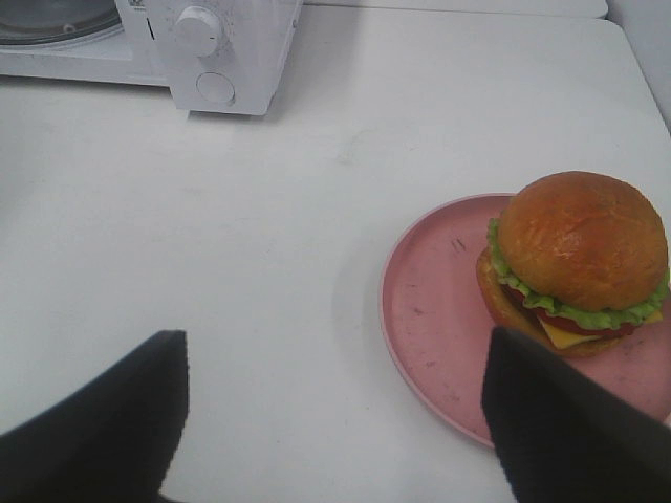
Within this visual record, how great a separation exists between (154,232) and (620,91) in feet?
1.626

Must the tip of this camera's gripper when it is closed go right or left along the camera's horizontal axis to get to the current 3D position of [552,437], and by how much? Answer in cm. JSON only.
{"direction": "right", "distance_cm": 3.7}

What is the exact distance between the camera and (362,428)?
0.337 meters

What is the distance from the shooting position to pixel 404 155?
1.641ft

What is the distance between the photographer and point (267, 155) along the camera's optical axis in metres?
0.500

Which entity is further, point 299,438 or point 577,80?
point 577,80

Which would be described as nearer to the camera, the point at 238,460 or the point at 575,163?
the point at 238,460

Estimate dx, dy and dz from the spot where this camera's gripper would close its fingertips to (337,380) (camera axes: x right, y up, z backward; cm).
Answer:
(0.1, -7.1, -23.7)

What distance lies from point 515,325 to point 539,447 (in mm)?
261

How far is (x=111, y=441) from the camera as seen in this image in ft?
0.270

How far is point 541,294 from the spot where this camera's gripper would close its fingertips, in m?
0.226

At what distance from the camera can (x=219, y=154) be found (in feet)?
1.644

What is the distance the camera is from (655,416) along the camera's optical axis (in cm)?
32.7

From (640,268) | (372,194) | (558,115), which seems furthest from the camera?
(558,115)

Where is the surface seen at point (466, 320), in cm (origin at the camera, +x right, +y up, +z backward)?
(9.5, -6.5, -38.1)

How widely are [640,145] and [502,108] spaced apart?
5.24 inches

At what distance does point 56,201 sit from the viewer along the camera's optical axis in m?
0.463

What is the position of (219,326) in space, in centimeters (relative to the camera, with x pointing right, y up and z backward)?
(-8.5, -7.0, -38.4)

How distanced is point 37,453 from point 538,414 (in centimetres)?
8.0

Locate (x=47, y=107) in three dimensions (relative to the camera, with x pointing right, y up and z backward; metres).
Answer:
(-0.296, 0.127, -0.544)

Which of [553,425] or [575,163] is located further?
[575,163]

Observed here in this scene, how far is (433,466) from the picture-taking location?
1.055 ft

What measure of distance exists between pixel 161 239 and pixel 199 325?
9.2 cm

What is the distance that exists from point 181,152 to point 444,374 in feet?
1.041

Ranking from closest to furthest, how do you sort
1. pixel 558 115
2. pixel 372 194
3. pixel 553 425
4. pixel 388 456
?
pixel 553 425 → pixel 388 456 → pixel 372 194 → pixel 558 115

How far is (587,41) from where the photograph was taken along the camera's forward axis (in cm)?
62.8

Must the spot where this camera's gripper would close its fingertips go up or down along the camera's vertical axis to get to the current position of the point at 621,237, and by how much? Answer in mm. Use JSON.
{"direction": "up", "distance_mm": 28}
